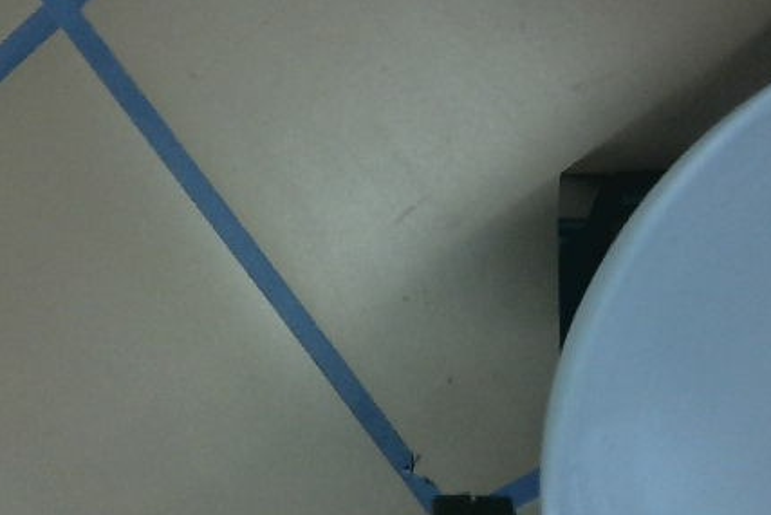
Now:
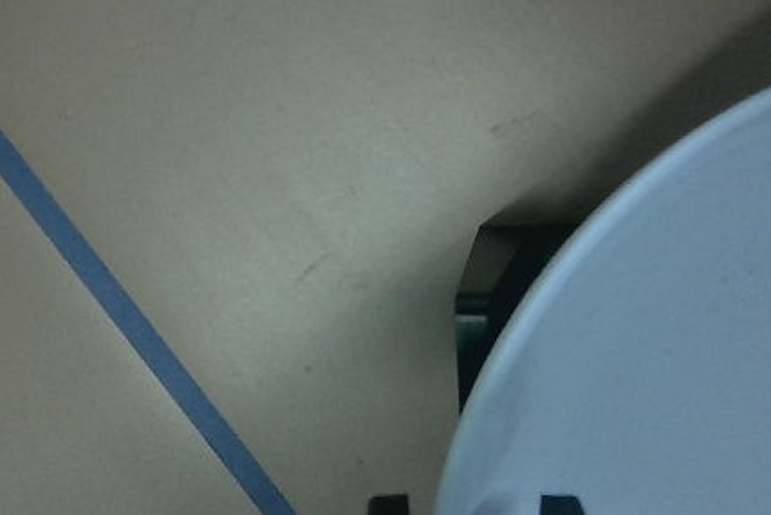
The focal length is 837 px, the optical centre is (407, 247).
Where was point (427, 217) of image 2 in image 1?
[513, 165]
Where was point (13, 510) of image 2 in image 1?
[142, 422]
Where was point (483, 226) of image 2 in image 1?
[564, 173]
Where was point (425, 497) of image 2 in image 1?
[506, 412]
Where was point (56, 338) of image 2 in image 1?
[184, 272]
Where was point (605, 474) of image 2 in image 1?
[670, 387]
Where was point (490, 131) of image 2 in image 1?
[572, 88]
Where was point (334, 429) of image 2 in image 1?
[427, 351]
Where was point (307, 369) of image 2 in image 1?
[405, 299]
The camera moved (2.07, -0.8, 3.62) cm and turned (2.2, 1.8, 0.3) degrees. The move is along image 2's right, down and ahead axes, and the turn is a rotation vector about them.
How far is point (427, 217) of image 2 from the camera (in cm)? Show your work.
Match in image 1: (513, 165)
Lens distortion: small
With the camera's turn undone = (513, 165) rotated by (-2.2, -1.8, -0.3) degrees = (486, 197)
Shift in x = 486 - 427 = 59 px
Pixels from centre = 486 - 407 = 79 px
Depth = (focal length * move right - pixels from centre * move ahead) / shift = (837 * 2.07 - 79 * 3.62) / 59 = (1732.59 - 285.98) / 59 = 1446.61 / 59 = 24.5 cm
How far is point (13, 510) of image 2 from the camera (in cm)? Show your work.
Match in image 1: (142, 422)
Lens distortion: small
With the camera's turn undone = (142, 422) rotated by (-2.2, -1.8, -0.3) degrees = (111, 459)
Shift in x = 111 - 13 = 98 px
Pixels from centre = 111 - 407 = -296 px
Depth = (focal length * move right - pixels from centre * move ahead) / shift = (837 * 2.07 - (-296) * 3.62) / 98 = (1732.59 - (-1071.52)) / 98 = 2804.11 / 98 = 28.6 cm
